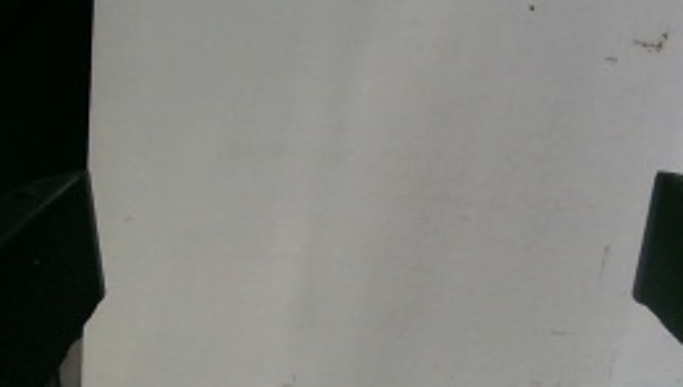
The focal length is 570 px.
How much distance separates the camera from the tabletop located at [388, 108]?
24.7 cm
Checking: how far is the point at [514, 6] from my camera right now?
23.9 cm
Estimate the distance that separates the point at [388, 322] and the tabletop located at [388, 108].
9.9 cm
how far is it the point at [344, 92] to the point at [480, 32]
6.3 cm
Could you estimate how far the point at [304, 118] is from the camera?
24.7 cm
How far does the point at [480, 32] lie from the point of view of this shot?
24.1 cm
